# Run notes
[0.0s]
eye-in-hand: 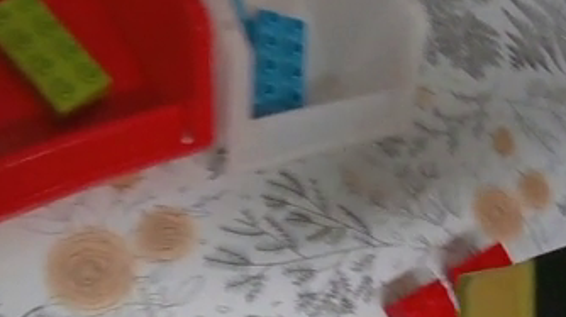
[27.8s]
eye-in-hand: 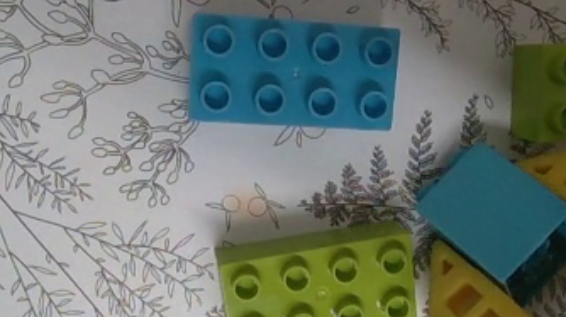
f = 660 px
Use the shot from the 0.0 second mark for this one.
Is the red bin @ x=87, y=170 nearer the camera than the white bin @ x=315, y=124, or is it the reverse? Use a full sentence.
From the camera's viewpoint, the closer of the red bin @ x=87, y=170 and the white bin @ x=315, y=124 is the red bin.
